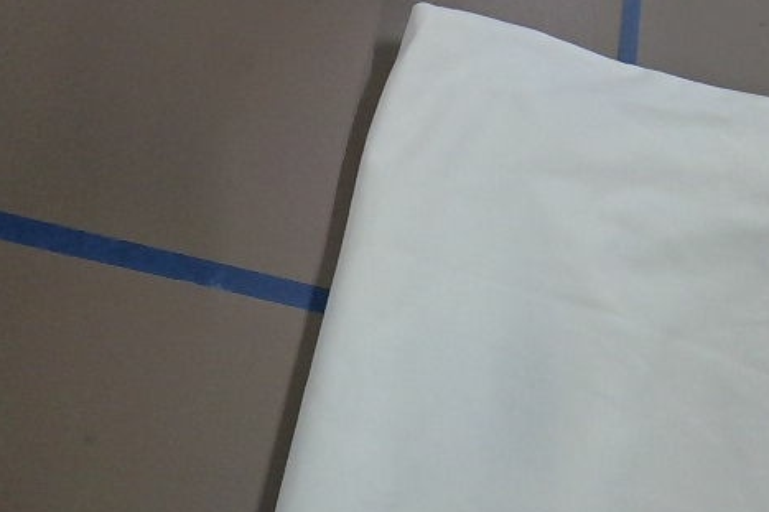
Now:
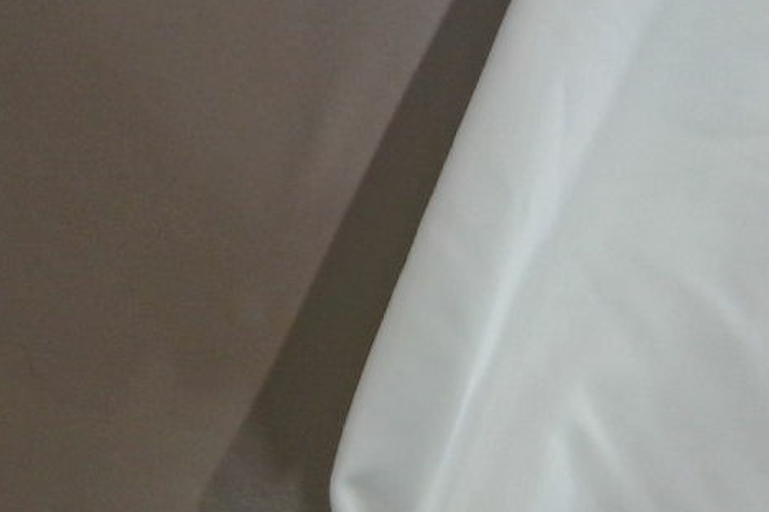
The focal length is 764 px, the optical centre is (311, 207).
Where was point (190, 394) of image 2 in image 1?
out of view
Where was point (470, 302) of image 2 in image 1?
out of view
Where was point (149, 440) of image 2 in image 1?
out of view
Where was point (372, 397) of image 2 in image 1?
out of view
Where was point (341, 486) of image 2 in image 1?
out of view
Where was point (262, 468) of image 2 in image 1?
out of view
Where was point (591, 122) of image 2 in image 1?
out of view
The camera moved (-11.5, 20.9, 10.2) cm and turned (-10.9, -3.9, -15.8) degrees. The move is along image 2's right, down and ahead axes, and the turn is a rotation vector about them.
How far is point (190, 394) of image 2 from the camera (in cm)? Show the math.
Match in image 1: out of view, so can't triangulate
Depth ≈ 18.1 cm
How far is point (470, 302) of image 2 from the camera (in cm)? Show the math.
Match in image 1: out of view, so can't triangulate
Depth ≈ 18.1 cm
